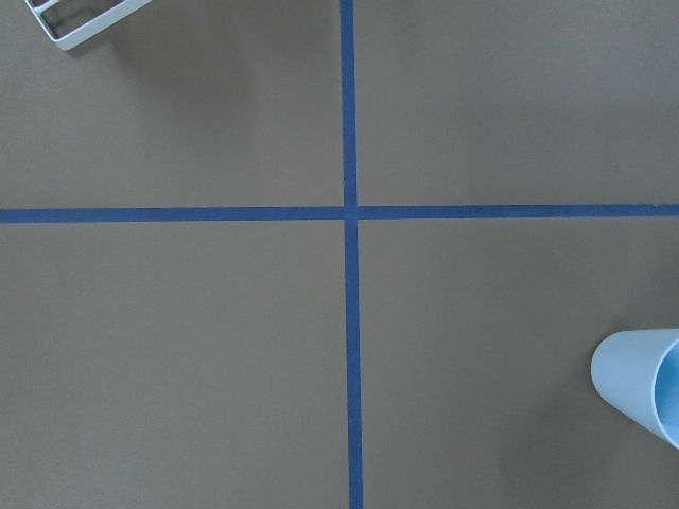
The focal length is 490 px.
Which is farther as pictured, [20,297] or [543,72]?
[543,72]

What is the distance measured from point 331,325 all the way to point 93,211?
0.615 ft

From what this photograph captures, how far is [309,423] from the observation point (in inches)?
14.00

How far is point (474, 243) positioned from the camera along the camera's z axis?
1.202 ft

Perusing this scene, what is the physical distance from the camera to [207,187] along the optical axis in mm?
356

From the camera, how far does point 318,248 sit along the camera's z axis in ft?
1.179

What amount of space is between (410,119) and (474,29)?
0.280ft

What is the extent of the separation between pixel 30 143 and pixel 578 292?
41.4 centimetres

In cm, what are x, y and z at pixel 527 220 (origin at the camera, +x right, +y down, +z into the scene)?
(14.0, -2.8, 36.9)

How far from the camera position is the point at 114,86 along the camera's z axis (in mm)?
354

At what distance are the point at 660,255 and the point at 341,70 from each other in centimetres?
27.9

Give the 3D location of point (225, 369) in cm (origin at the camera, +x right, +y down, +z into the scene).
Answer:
(-8.2, 8.0, 35.3)

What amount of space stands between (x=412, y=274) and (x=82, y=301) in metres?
0.236

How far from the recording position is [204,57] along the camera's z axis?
1.176ft

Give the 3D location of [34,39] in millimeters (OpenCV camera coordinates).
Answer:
(-219, -156, 352)

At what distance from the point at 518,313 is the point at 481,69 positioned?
185 mm

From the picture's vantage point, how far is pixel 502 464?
0.363 meters

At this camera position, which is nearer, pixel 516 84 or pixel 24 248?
pixel 24 248

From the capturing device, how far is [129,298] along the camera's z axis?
1.150ft

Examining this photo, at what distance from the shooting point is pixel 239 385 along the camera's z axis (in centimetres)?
35.3
